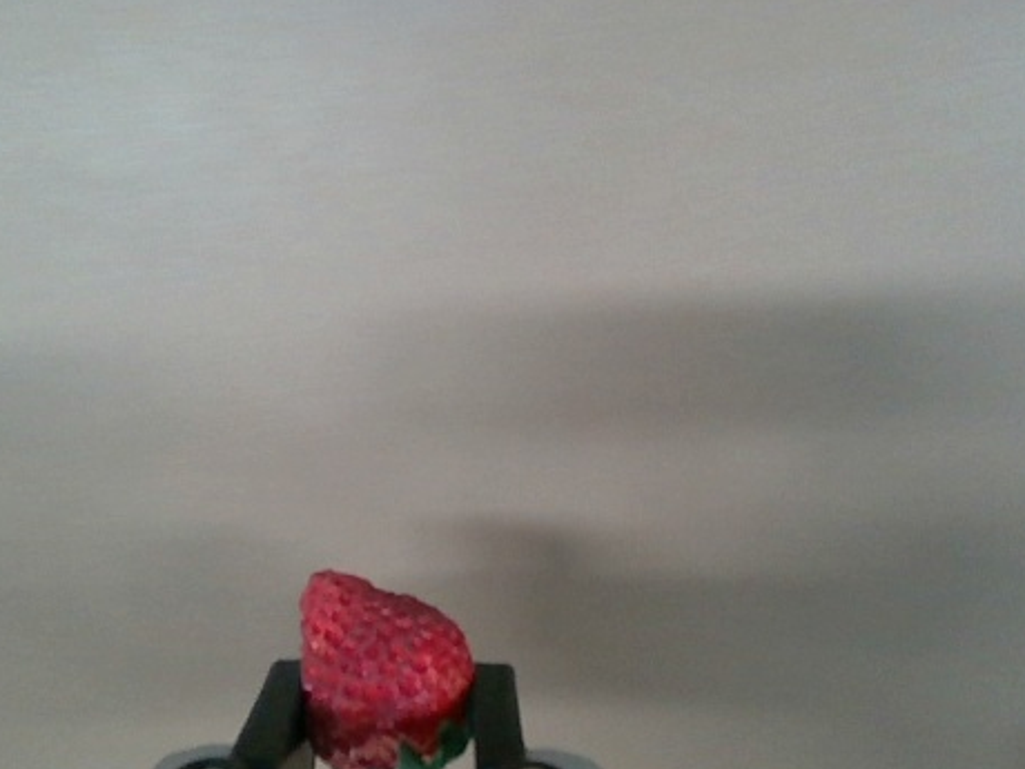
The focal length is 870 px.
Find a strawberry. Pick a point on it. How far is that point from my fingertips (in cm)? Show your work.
Where the fingertips would meet: at (396, 714), depth ≈ 16.4 cm
Strawberry: at (386, 665), depth ≈ 14.2 cm
Forward = object depth - fingertip depth = 14.2 - 16.4 = -2.2 cm
Right of the fingertips ≈ 0.0 cm
Down from the fingertips ≈ -1.6 cm
Total distance = sqrt(forward^2 + right^2 + down^2) = sqrt((-2.2)^2 + 0.0^2 + (-1.6)^2) = 2.7 cm
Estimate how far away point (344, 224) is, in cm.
21.1
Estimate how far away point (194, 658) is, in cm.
23.8
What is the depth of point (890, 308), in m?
0.20
